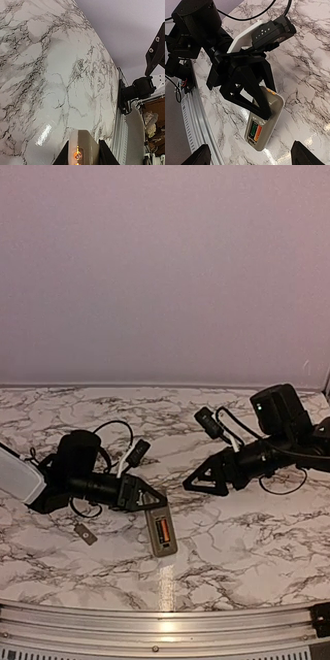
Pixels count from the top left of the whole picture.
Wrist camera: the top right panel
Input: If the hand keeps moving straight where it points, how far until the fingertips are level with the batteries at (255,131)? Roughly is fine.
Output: 9 cm.
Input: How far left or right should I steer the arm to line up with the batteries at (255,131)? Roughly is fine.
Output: 1 cm right.
